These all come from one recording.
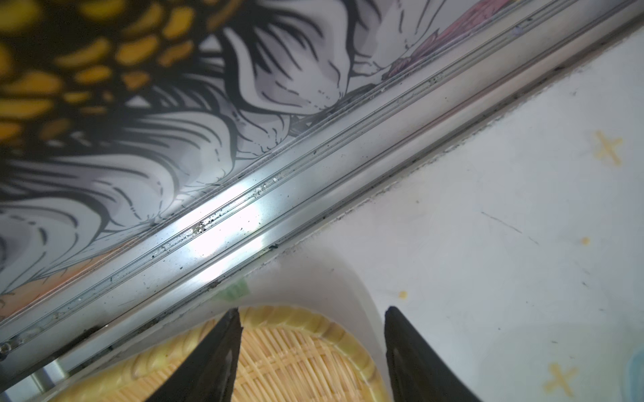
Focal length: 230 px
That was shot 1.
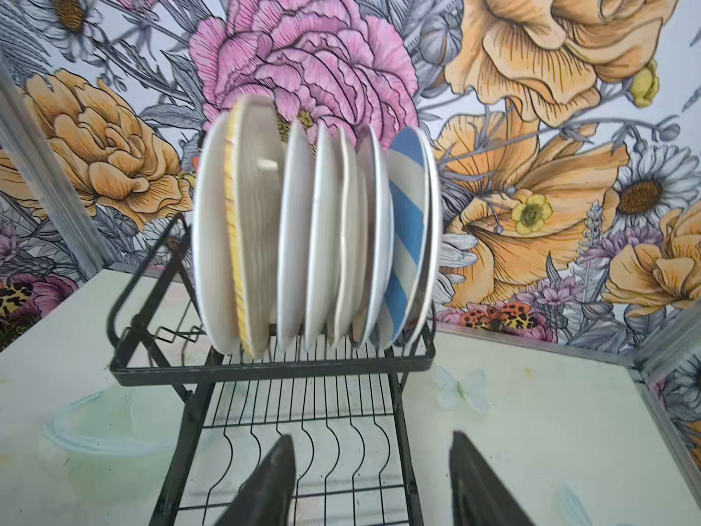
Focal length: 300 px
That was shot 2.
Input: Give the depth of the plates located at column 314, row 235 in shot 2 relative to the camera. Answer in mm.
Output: 201
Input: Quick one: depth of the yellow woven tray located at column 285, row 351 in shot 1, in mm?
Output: 116
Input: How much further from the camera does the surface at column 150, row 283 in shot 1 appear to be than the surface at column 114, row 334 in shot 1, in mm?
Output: 29
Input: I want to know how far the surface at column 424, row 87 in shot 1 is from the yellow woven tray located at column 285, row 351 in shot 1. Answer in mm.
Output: 189
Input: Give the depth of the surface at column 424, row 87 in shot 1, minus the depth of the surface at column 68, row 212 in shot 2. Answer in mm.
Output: -476
